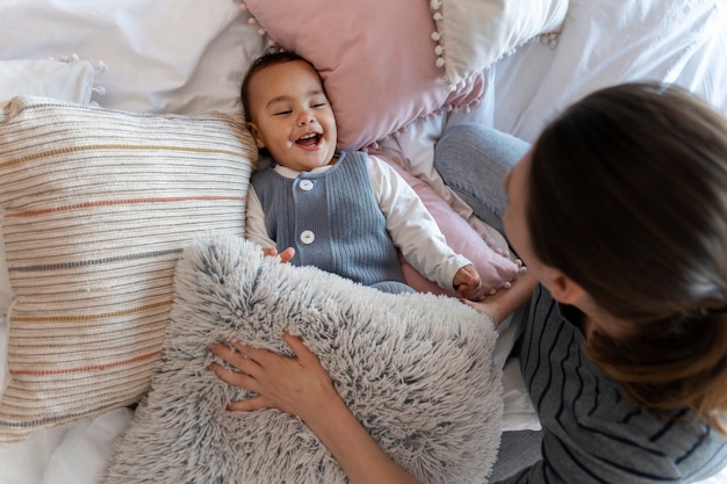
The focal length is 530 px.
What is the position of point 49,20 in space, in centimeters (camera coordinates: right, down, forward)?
(-59, -42, 100)

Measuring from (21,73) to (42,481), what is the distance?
2.23 ft

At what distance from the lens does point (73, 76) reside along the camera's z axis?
3.10 feet

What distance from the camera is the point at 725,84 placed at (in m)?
1.18

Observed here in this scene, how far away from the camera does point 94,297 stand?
0.80m

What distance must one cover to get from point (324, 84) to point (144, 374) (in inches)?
25.5

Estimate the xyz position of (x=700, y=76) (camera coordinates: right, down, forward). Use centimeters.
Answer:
(75, -37, 119)

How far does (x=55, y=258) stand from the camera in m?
0.79

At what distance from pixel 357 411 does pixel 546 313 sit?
35cm

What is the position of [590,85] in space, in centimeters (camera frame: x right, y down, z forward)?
(50, -35, 118)

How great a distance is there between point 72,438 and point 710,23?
150 cm

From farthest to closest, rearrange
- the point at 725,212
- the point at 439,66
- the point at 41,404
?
the point at 439,66 → the point at 41,404 → the point at 725,212

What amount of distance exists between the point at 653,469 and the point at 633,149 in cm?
38

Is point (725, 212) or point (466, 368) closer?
point (725, 212)

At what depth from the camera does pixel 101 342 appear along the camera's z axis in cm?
81

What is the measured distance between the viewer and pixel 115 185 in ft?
2.68

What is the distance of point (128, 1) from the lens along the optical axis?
40.7 inches

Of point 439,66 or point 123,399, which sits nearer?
point 123,399

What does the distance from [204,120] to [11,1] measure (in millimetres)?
412

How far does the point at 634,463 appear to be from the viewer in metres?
0.64

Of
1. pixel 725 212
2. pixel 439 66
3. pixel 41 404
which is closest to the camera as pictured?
pixel 725 212

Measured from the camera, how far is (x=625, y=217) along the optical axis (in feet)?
1.73

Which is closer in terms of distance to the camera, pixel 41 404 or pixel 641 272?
pixel 641 272
